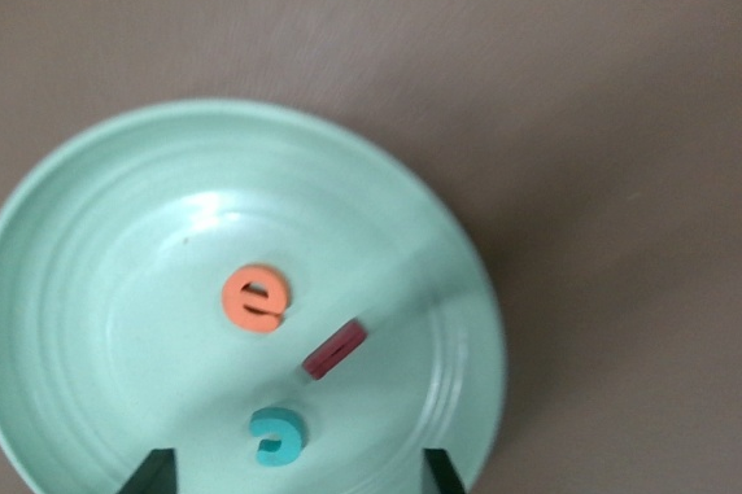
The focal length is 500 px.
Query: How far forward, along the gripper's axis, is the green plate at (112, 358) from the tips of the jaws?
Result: 1.7 in
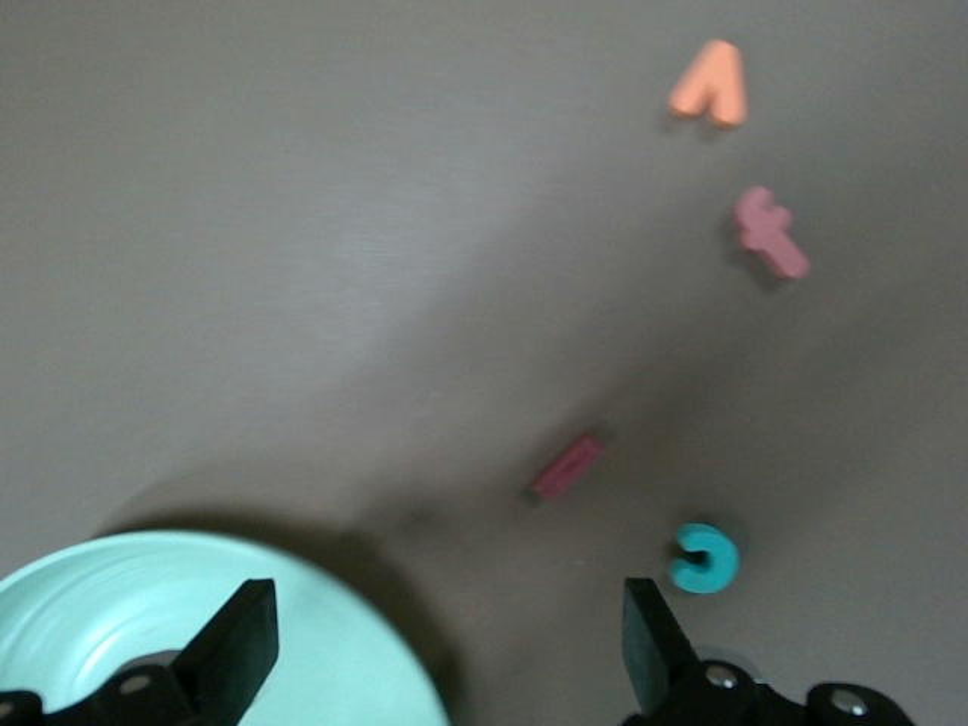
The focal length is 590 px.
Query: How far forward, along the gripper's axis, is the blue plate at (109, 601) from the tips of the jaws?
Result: 2.1 in
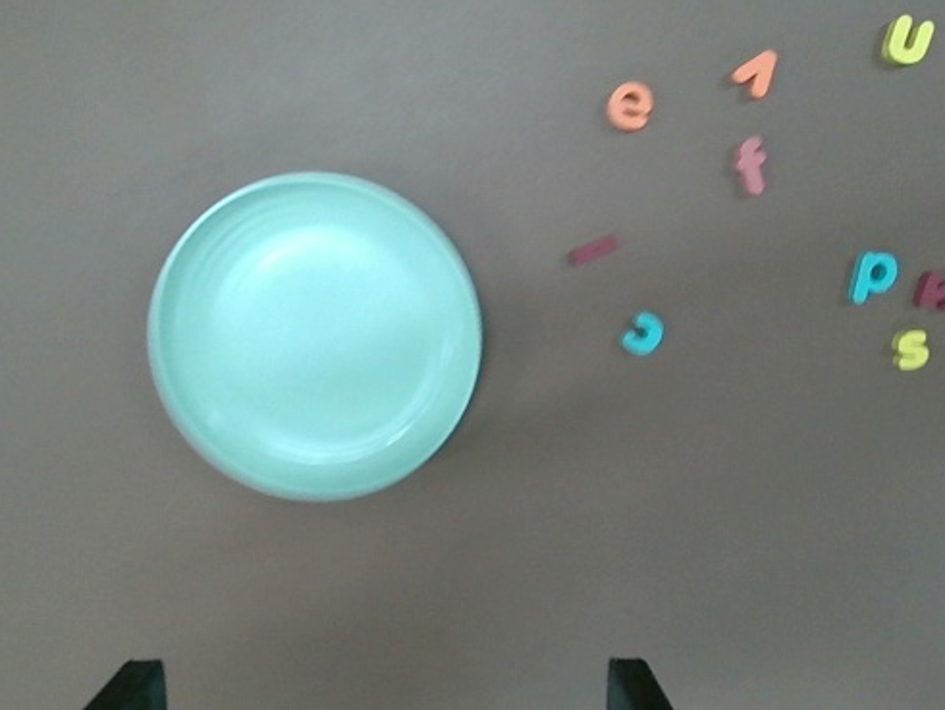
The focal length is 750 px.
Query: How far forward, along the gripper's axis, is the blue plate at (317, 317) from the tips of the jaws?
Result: 12.2 in
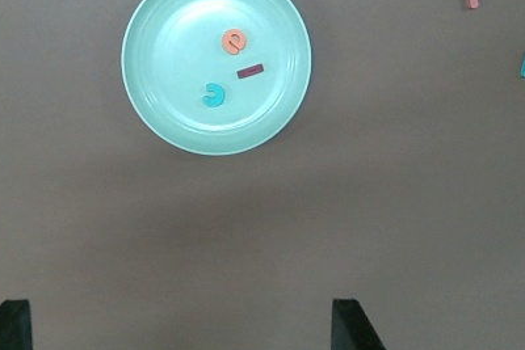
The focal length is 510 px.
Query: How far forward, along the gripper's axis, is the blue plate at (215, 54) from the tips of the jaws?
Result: 15.5 in
